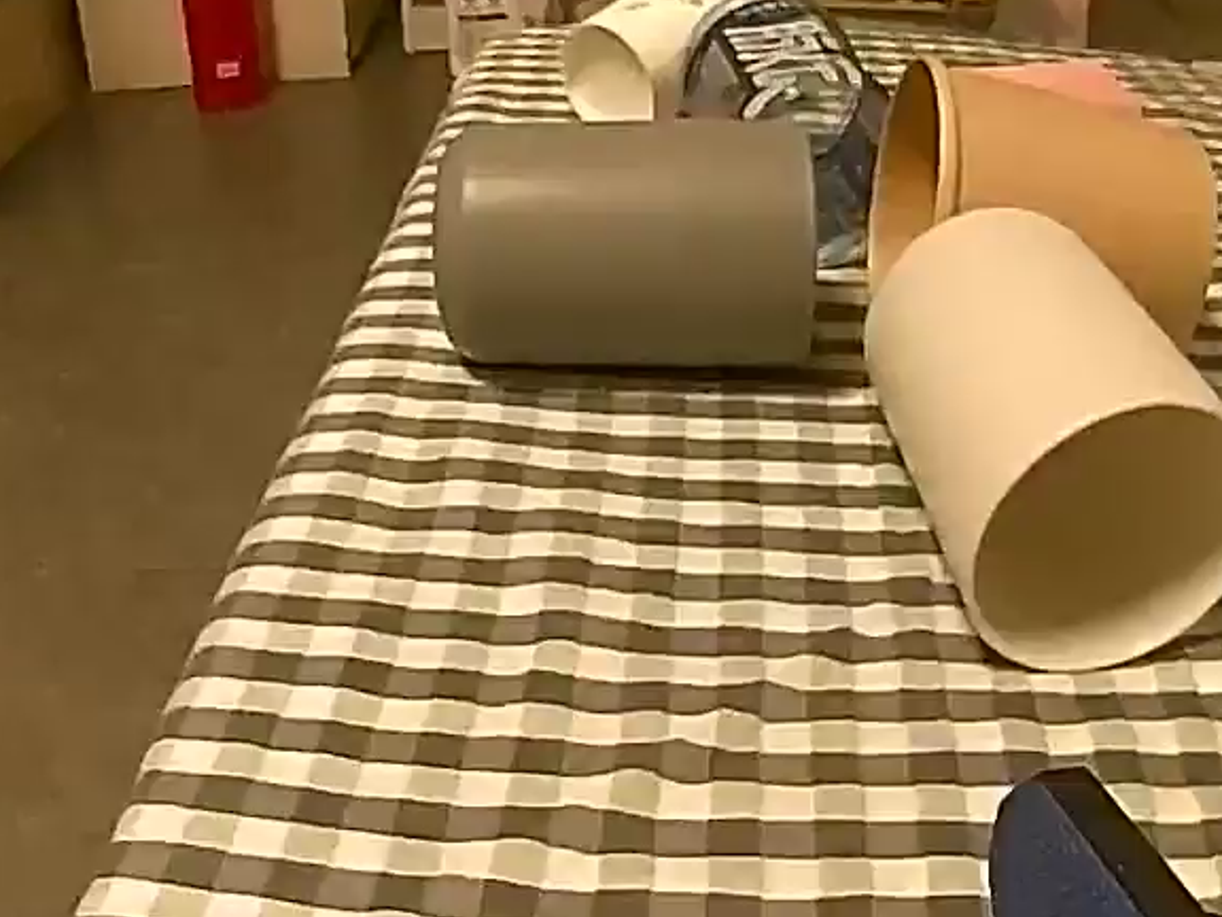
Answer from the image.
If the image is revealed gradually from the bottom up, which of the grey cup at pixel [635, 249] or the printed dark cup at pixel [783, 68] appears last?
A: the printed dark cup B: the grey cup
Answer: A
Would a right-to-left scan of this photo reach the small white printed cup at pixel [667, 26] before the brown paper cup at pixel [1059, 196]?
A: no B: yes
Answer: A
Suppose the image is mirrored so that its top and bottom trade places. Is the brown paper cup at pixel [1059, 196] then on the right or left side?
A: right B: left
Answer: A
